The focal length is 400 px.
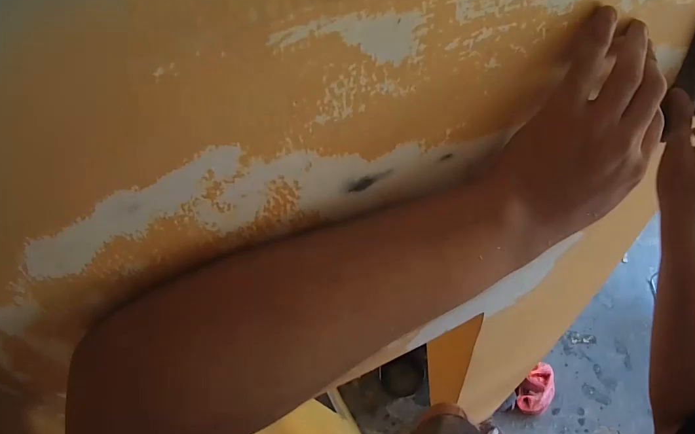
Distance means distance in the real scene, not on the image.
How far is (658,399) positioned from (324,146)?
0.397 meters

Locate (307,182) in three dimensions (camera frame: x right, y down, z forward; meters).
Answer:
(-0.019, -0.016, 0.184)

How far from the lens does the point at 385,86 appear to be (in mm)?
161

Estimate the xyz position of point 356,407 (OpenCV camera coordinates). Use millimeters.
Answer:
(6, 1292, 2559)

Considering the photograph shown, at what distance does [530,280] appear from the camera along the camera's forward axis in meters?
0.426

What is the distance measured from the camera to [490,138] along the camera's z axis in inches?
8.28

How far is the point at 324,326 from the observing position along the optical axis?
0.555ft

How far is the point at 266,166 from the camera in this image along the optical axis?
168mm

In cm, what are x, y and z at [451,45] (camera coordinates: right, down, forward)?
(4.1, -7.3, 15.5)

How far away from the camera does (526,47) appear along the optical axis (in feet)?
0.552

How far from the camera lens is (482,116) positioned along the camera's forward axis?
19.4 centimetres

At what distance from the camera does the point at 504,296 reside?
42.9 cm

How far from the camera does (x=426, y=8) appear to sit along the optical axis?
5.42 inches

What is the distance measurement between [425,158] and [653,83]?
0.137 meters
